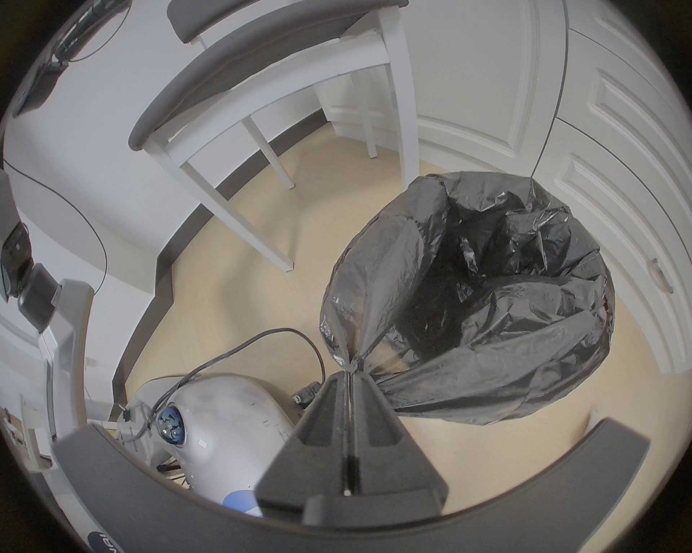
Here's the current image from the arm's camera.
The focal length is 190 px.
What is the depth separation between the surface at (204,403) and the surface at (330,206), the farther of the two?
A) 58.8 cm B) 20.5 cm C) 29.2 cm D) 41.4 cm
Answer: D
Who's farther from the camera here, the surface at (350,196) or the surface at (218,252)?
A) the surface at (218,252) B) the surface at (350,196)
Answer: A
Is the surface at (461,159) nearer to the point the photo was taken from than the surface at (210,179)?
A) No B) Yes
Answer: B
